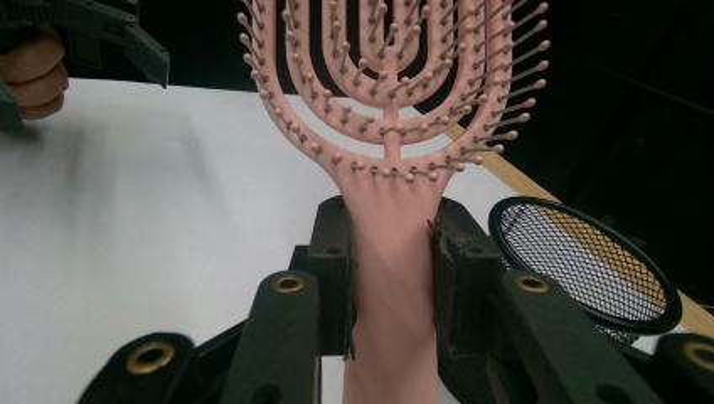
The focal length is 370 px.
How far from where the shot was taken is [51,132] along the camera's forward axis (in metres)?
0.313

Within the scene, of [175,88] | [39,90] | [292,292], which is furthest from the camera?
[175,88]

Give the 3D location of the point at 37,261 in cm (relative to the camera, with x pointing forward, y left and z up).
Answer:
(21.2, 18.6, -3.5)

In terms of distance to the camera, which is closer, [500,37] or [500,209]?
[500,37]

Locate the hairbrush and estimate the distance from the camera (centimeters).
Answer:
(391, 127), 8.4 centimeters

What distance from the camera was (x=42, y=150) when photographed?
11.48 inches

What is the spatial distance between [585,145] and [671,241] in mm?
748

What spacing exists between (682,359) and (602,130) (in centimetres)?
146.2

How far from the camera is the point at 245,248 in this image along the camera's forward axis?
26.1 cm

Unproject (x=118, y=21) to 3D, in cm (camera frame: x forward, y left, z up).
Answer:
(24.3, 15.9, 12.1)

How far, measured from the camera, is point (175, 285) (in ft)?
0.730

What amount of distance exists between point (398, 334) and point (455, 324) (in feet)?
0.056

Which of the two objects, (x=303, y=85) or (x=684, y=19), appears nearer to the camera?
(x=303, y=85)

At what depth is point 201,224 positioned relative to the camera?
26.9 cm

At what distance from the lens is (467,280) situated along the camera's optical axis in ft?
0.237

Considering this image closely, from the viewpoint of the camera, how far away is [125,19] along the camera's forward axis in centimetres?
24.7

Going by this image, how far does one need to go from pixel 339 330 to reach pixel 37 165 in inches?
12.50

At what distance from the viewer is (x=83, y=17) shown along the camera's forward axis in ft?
0.776
